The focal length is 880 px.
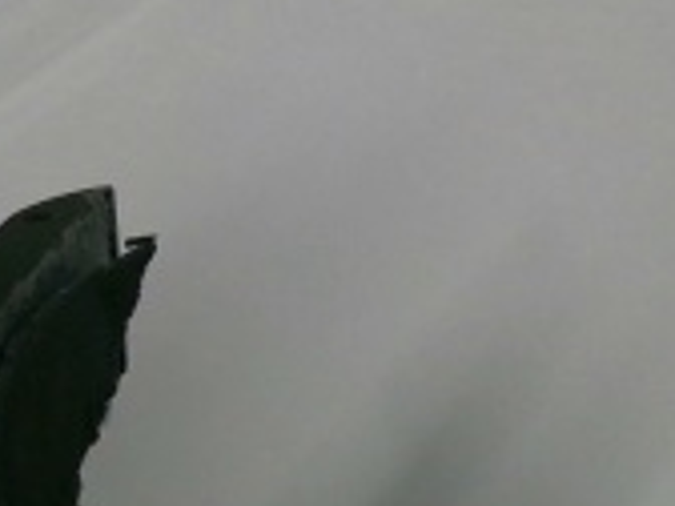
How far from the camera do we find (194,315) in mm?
185

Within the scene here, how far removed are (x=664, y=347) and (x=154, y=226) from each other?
0.376 feet

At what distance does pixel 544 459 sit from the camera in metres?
0.17

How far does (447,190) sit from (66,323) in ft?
0.45

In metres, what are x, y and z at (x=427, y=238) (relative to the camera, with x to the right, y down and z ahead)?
(0.021, -0.003, 0.199)

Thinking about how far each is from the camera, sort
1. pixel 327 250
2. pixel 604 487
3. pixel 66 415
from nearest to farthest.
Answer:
pixel 66 415 < pixel 604 487 < pixel 327 250

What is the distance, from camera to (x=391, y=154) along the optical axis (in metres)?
0.21

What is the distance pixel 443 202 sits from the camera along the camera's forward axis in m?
0.20

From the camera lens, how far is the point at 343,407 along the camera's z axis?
177 millimetres

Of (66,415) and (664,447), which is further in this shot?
(664,447)

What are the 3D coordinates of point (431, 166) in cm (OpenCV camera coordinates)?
(2.3, -2.1, 21.0)

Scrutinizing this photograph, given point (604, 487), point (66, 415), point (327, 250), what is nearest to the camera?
point (66, 415)

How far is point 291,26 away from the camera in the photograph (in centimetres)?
23.1

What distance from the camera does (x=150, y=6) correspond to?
0.760 feet

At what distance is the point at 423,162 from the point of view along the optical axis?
210 millimetres

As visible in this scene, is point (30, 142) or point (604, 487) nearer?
point (604, 487)

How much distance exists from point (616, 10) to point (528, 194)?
7.4cm

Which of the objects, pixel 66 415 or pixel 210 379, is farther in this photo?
pixel 210 379

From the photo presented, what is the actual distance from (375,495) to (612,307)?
6.8 cm

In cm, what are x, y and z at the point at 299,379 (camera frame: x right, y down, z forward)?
(-0.8, 2.5, 17.9)

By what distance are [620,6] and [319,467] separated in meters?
0.16

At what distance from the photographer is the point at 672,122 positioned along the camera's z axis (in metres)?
0.22

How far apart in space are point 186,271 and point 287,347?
0.093 ft
